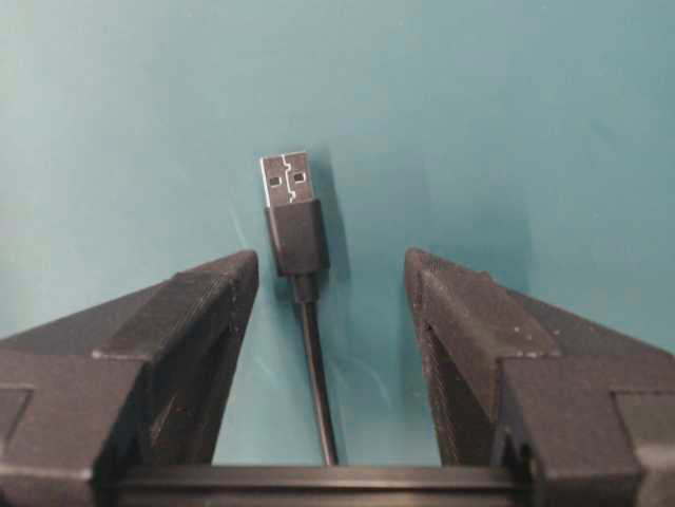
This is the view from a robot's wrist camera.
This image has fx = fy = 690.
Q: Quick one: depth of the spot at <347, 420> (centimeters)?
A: Approx. 16.9 centimeters
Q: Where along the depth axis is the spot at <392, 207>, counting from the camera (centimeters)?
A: Approx. 16.9 centimeters
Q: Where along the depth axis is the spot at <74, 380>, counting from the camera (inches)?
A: Approx. 3.2 inches
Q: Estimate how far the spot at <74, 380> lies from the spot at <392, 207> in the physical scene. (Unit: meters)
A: Approx. 0.103 meters
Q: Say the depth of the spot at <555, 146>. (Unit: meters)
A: Approx. 0.172 meters
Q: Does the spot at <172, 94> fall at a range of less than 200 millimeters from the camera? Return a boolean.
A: True
